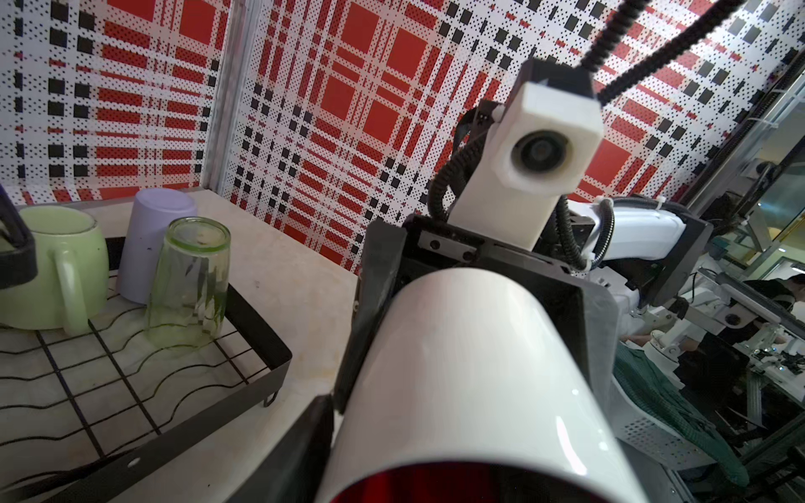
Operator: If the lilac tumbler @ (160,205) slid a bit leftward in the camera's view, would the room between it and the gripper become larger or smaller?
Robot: larger
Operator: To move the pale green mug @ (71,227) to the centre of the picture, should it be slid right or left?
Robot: right
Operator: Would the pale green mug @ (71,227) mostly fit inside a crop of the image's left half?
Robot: yes
